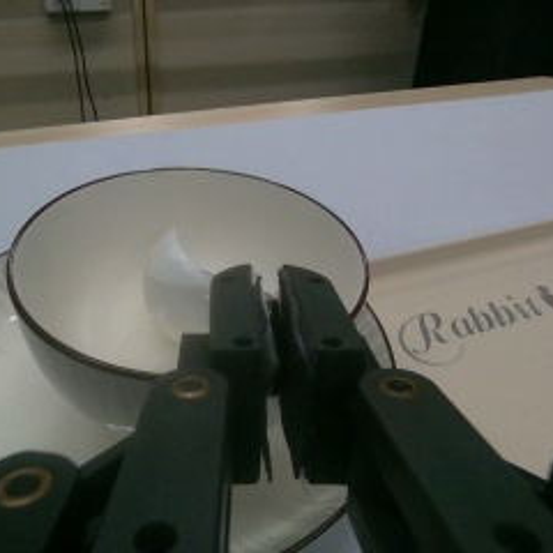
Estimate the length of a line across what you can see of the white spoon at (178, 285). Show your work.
Actual size ≈ 2.8 cm
Edges: (150, 310), (201, 267)
Apparent size = √((201 − 150)² + (310 − 267)²) = 67 px
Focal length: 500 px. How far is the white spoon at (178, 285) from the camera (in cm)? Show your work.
Depth = focal length × actual size ÷ apparent size = 500 × 2.8 ÷ 67 = 20.9 cm
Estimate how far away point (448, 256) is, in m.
0.279
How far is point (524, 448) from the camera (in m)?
0.187
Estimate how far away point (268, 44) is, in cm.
149.9
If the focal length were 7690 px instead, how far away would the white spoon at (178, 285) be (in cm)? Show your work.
Depth = focal length × actual size ÷ apparent size = 7690 × 2.8 ÷ 67 = 321.4 cm
